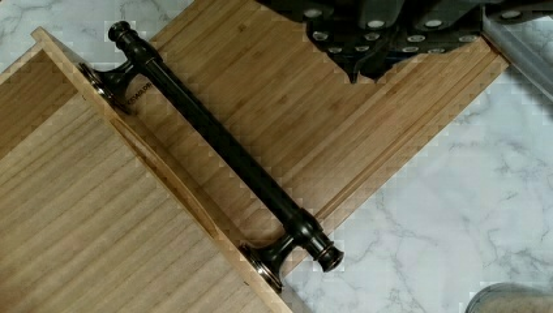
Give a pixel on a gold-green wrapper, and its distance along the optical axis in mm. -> This image doesn't seem to have a gold-green wrapper in it.
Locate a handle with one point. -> (222, 149)
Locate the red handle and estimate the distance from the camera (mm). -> This photo doesn't show any red handle.
